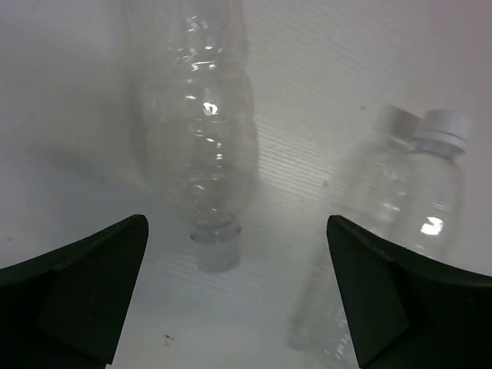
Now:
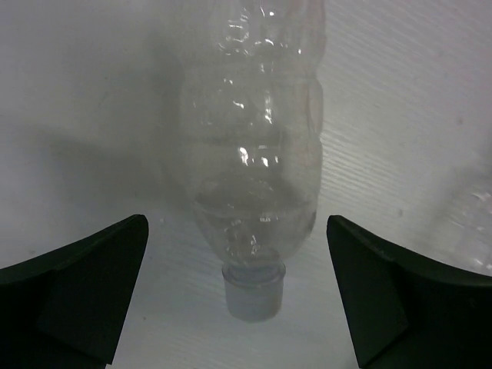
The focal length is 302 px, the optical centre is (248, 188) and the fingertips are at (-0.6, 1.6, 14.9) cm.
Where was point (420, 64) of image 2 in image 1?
[326, 64]
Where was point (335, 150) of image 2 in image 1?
[267, 135]
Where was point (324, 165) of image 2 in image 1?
[261, 147]
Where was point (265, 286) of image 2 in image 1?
[226, 241]
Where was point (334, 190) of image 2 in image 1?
[270, 168]
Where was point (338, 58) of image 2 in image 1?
[262, 60]
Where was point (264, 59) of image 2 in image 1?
[206, 61]
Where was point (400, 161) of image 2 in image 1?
[319, 141]
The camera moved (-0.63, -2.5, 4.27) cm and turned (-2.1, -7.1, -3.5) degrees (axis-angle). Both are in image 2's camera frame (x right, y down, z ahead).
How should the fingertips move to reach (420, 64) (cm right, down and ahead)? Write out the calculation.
In image 1: (326, 64)
Lens distortion: small
With the camera's turn undone = (326, 64) rotated by (2.1, 7.1, 3.5) degrees = (377, 52)
Disparity in x = 377 - 420 = -43 px
Pixels from centre = 377 - 248 = 129 px
Depth = (focal length · move right - pixels from centre · move ahead) / disparity = (302 · (-0.63) - 129 · 4.27) / (-43) = (-190.26 - 550.83) / (-43) = -741.09 / (-43) = 17.2 cm
Right of the camera ≈ 10.0 cm
Down from the camera ≈ -7.2 cm
From the fingertips = (right, down, depth) - fingertips = (10.0, -7.2, 17.2) - (-0.6, 1.6, 14.9) = (10.6, -8.8, 2.3) cm
Between the fingers? no
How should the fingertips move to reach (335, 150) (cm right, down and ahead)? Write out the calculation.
In image 1: (267, 135)
Lens distortion: small
With the camera's turn undone = (267, 135) rotated by (2.1, 7.1, 3.5) degrees = (309, 125)
Disparity in x = 309 - 335 = -26 px
Pixels from centre = 309 - 248 = 61 px
Depth = (focal length · move right - pixels from centre · move ahead) / disparity = (302 · (-0.63) - 61 · 4.27) / (-26) = (-190.26 - 260.47) / (-26) = -450.73 / (-26) = 17.3 cm
Right of the camera = (x - centre x) · depth / focal length = (335 - 248) · 17.3 / 302 = 5.0 cm
Down from the camera = (y - centre y) · depth / focal length = (150 - 188) · 17.3 / 302 = -2.2 cm
From the fingertips = (right, down, depth) - fingertips = (5.0, -2.2, 17.3) - (-0.6, 1.6, 14.9) = (5.6, -3.8, 2.4) cm
Between the fingers? no
